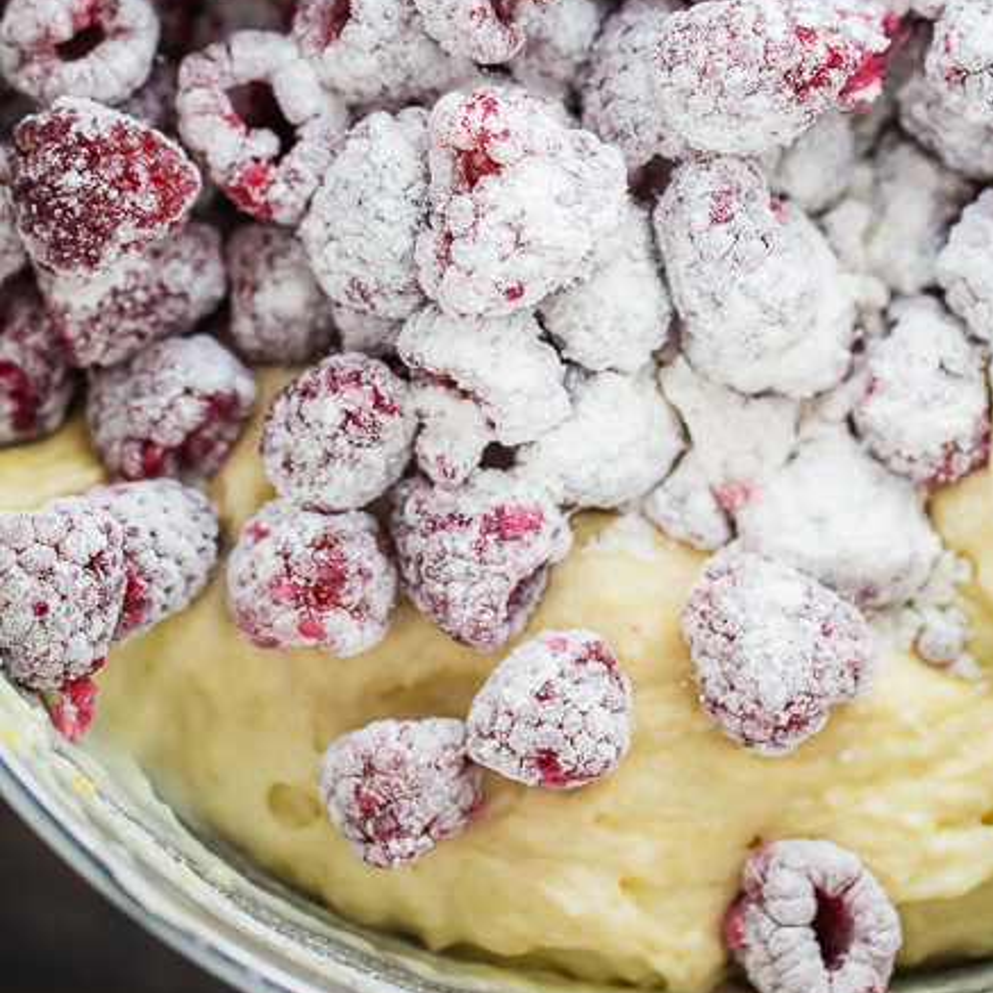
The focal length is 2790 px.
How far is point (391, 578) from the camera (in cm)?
30.3
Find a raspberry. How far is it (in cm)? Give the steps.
Location: (514, 203)
Edges: (485, 314), (541, 101)
Apparent size = sqrt((541 - 485)**2 + (314 - 101)**2) = 220 px
Actual size ~ 2.3 cm
Depth = focal length * actual size / apparent size = 2790 * 2.3 / 220 = 29.2 cm
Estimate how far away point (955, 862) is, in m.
0.306
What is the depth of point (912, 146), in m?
0.319
